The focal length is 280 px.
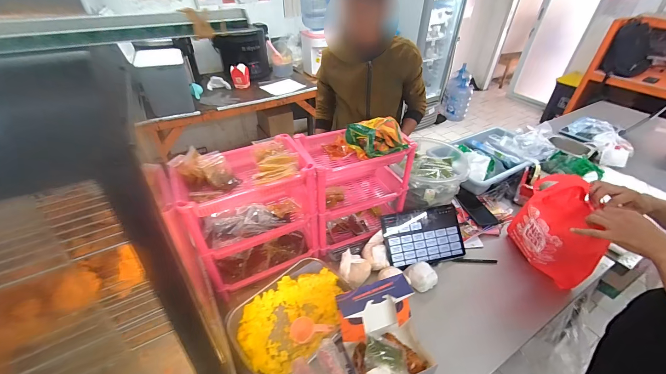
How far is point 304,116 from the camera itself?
9.395 ft

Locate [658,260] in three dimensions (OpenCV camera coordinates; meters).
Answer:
(0.635, 0.143, 0.548)

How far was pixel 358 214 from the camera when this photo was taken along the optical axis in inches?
40.20

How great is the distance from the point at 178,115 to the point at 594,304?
2.717 meters

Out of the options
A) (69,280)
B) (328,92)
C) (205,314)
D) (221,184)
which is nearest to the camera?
(69,280)

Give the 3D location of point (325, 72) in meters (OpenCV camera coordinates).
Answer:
(-0.032, -0.486, 1.188)

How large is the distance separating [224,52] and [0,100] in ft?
7.352

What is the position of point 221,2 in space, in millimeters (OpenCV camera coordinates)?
(-934, -1542, 2348)

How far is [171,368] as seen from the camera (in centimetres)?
52.0

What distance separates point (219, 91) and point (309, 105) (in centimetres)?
70.4

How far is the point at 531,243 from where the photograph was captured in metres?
0.816

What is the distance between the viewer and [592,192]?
27.75 inches

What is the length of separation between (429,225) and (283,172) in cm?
50.9

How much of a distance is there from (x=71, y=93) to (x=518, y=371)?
1.856m

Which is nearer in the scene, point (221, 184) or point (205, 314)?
point (205, 314)

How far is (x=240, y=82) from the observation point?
2.172 meters

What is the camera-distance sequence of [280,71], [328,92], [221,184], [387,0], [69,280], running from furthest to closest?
1. [280,71]
2. [328,92]
3. [387,0]
4. [221,184]
5. [69,280]

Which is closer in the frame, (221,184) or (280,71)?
(221,184)

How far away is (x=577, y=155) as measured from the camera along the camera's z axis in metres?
1.164

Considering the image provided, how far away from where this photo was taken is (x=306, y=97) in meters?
2.248

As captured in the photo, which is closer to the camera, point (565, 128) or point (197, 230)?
point (197, 230)

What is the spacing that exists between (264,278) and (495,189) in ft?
2.890

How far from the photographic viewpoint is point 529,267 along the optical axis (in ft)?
2.853
